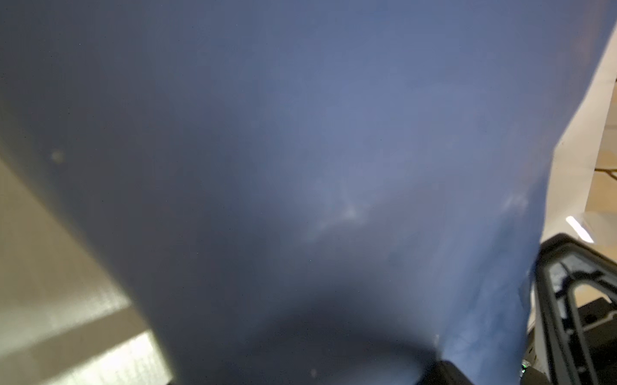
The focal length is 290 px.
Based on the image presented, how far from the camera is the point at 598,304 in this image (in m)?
0.138

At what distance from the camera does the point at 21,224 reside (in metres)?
0.083

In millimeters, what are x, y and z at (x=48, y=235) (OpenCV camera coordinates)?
(-76, 12, 86)

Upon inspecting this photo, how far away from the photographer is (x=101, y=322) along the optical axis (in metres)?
0.097

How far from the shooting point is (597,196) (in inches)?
20.27

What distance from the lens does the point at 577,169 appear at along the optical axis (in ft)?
1.340

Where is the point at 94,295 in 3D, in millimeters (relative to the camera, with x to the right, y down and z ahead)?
(-70, 32, 95)

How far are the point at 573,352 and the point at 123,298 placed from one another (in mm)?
197

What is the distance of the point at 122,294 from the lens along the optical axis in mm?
97

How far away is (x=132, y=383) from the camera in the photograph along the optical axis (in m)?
0.105

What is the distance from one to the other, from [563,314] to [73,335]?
20.3cm

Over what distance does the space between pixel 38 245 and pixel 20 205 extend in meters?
0.011

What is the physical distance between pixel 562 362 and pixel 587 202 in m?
0.575

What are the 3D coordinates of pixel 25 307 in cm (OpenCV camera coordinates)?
(-8.3, 3.2, 8.5)

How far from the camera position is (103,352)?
0.323 ft

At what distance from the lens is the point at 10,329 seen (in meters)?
0.084
